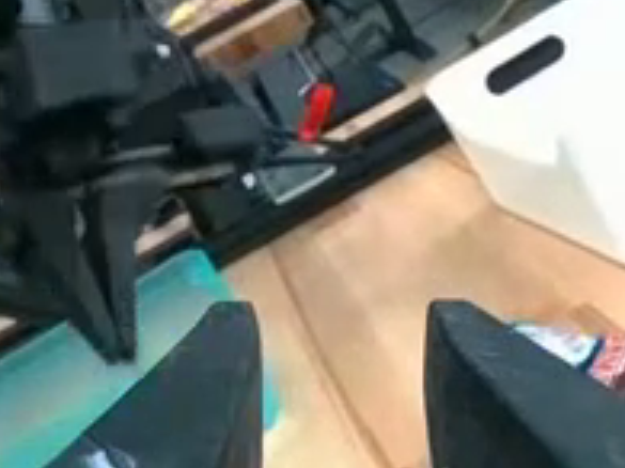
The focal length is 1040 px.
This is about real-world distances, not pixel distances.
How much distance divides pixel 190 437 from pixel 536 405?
2.7 cm

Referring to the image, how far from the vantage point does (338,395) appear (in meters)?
0.525

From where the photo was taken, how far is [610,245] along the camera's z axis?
0.499 meters

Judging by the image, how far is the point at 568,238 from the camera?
1.791 feet

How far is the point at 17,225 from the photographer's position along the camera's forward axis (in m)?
0.431

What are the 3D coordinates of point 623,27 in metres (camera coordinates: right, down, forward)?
(0.186, -0.125, 0.630)

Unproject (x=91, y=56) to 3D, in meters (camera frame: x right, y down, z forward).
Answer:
(-0.088, -0.071, 0.411)

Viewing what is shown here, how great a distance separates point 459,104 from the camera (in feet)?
2.028

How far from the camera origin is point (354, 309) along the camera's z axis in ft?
1.979

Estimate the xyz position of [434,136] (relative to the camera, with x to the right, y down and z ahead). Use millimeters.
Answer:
(90, -74, 786)

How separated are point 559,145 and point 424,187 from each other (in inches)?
9.77

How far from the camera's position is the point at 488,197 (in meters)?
0.652

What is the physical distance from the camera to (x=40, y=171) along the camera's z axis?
42.9 centimetres

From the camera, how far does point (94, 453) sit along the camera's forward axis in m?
0.072

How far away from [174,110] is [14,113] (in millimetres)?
79
